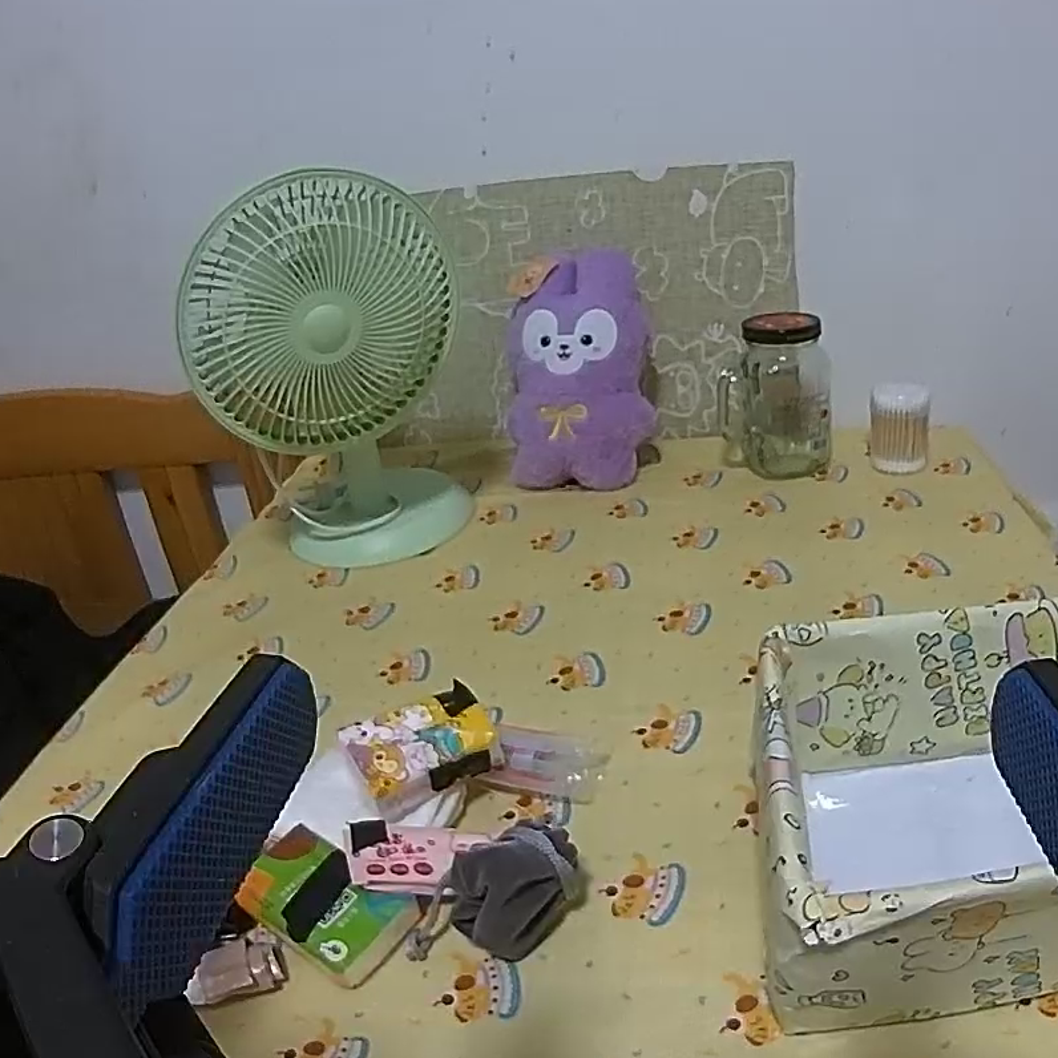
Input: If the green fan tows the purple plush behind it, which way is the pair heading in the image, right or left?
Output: Left
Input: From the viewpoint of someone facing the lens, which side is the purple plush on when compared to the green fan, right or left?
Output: Left
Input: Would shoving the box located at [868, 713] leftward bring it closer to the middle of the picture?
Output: Yes
